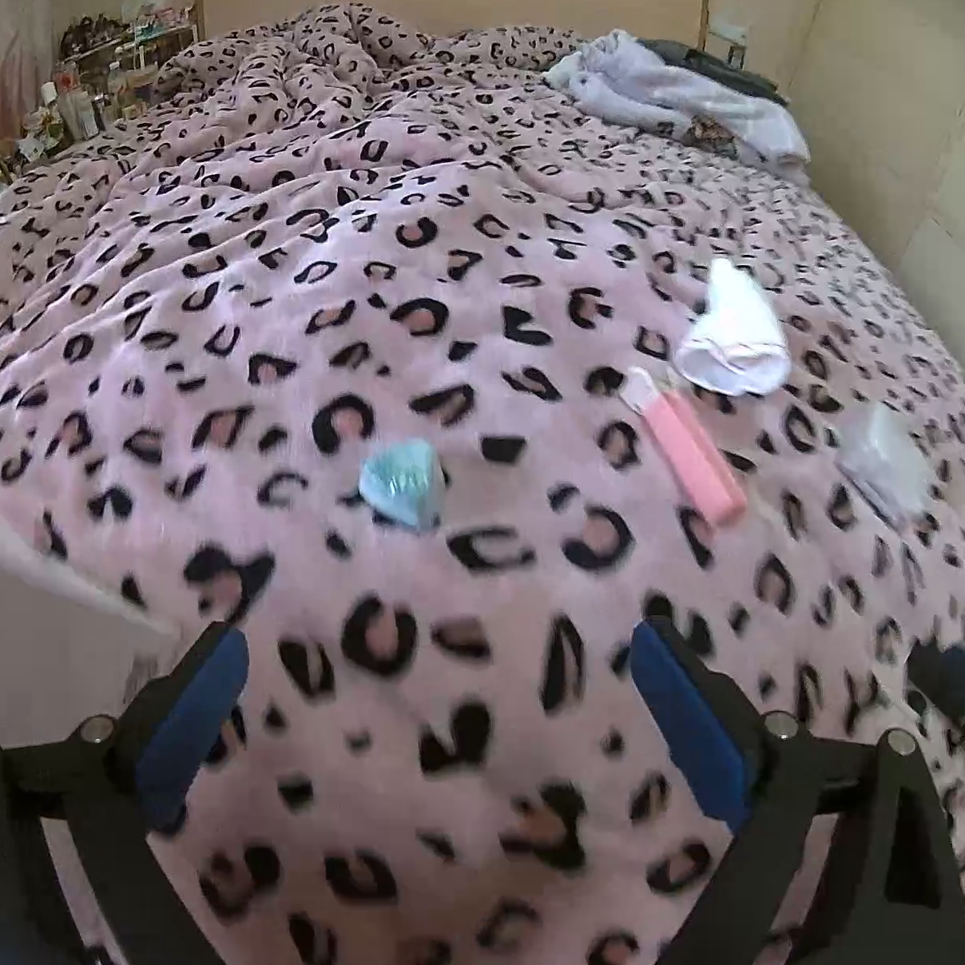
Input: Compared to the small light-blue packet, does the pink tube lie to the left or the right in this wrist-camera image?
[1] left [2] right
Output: 2
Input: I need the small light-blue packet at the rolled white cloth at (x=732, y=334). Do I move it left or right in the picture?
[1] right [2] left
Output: 1
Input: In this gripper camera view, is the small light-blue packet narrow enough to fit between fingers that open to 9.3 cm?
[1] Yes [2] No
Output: 1
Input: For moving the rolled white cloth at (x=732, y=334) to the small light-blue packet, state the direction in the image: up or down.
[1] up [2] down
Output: 2
